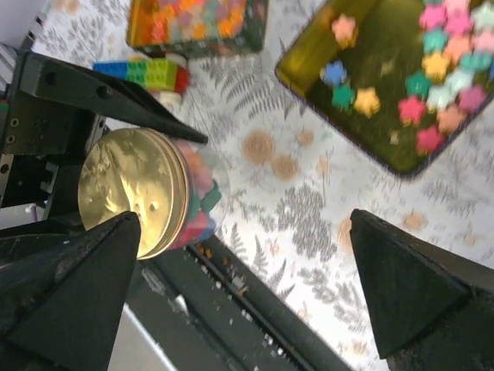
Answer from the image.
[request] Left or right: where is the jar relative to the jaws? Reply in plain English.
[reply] With the gripper as reference, the jar sits to the left.
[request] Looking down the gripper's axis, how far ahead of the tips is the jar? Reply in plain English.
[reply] Along the tool axis, the jar sits beyond the tool tip by 5.3 cm.
